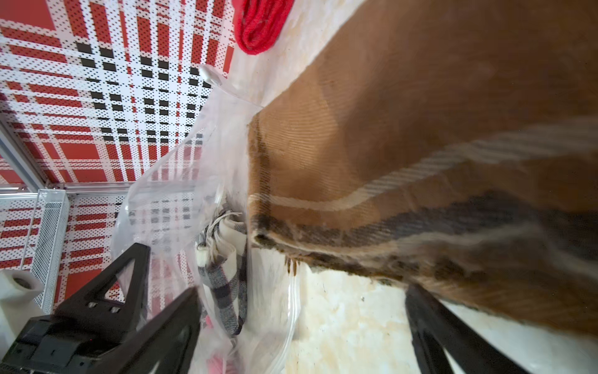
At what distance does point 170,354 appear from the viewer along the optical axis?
0.081 m

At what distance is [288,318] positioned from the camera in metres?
0.280

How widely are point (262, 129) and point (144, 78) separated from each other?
1.709 ft

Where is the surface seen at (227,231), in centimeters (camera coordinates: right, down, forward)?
(-14.3, 8.7, 41.4)

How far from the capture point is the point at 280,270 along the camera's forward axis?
0.987 feet

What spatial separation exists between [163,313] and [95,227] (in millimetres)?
871

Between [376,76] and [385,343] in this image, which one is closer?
[376,76]

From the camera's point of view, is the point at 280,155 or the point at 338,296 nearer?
the point at 280,155

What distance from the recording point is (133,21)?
42.9 cm

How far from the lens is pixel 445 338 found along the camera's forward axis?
0.229ft

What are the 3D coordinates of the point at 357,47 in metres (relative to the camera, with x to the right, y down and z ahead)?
(0.031, -0.069, 0.113)

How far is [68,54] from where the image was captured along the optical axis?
1.427 feet

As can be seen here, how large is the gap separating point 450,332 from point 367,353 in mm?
135

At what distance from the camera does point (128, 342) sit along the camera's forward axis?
65mm

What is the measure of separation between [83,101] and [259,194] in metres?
0.648

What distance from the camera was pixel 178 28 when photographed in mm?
462

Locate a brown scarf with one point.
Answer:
(421, 113)
